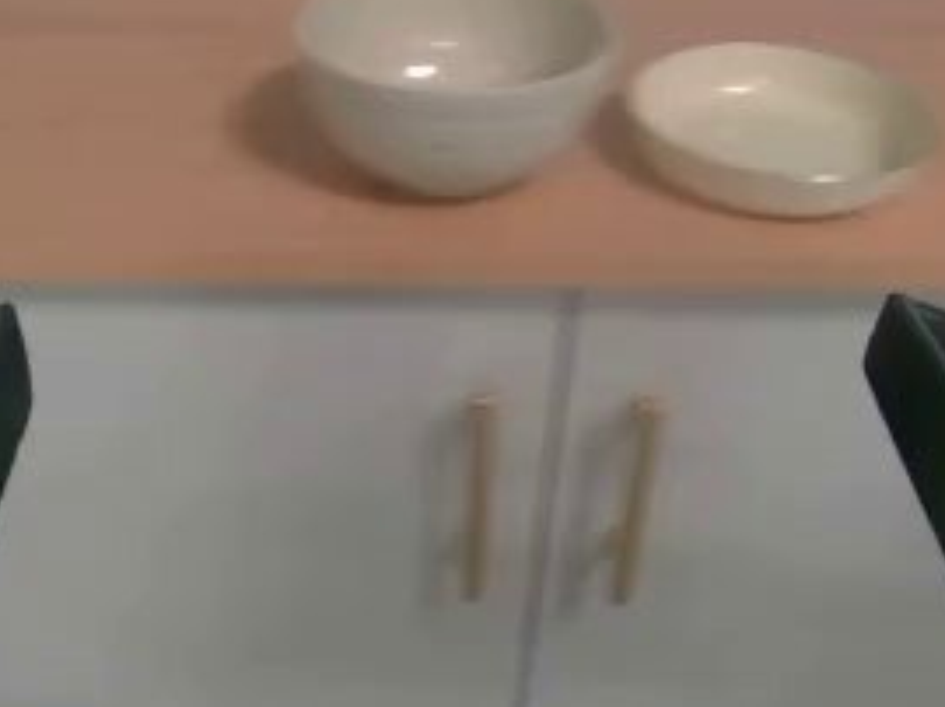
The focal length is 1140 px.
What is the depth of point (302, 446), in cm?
54.1
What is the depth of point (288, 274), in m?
0.456
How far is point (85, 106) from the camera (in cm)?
54.7
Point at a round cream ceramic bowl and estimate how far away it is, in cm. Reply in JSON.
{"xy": [456, 50], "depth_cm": 53.9}
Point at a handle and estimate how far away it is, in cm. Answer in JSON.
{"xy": [649, 414], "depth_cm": 52.2}
